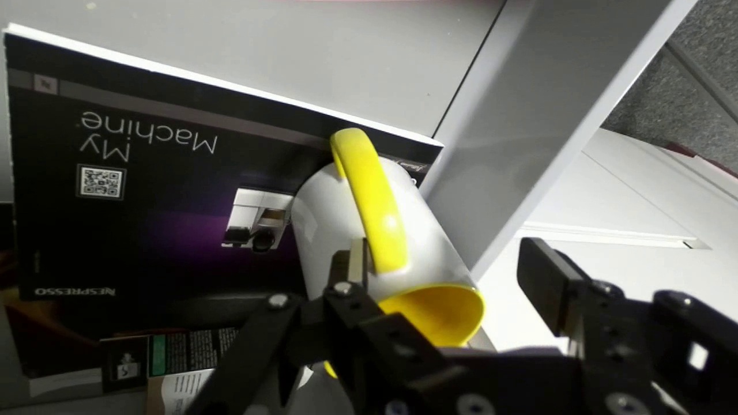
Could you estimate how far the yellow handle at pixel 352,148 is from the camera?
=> 18.1 cm
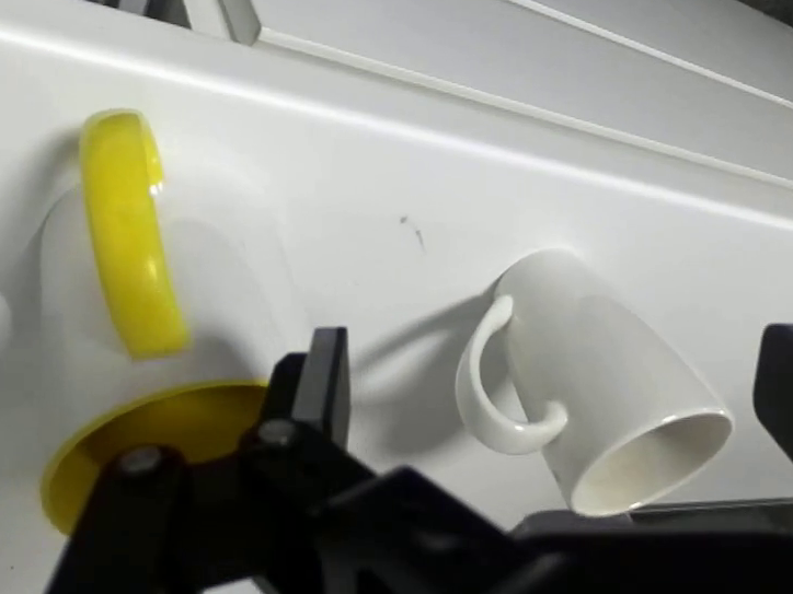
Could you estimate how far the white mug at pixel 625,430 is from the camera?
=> 26.7 cm
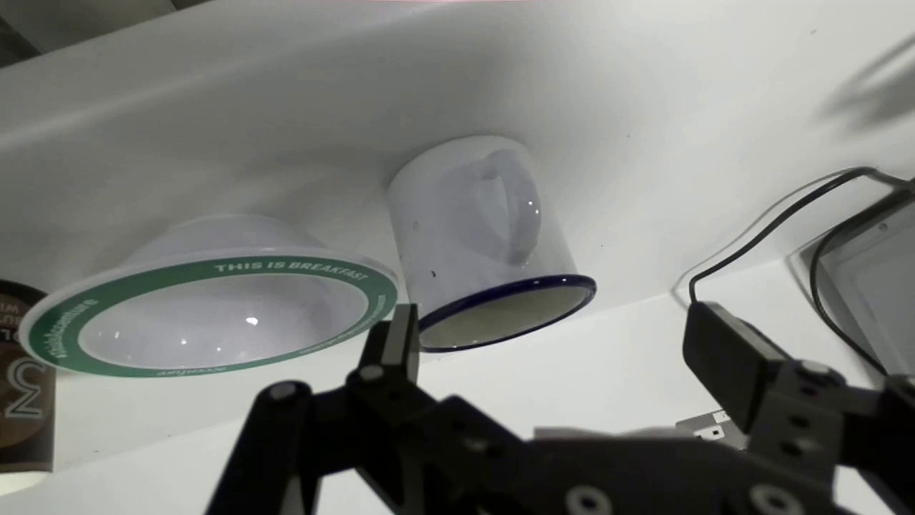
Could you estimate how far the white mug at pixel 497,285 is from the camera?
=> 19.5 cm
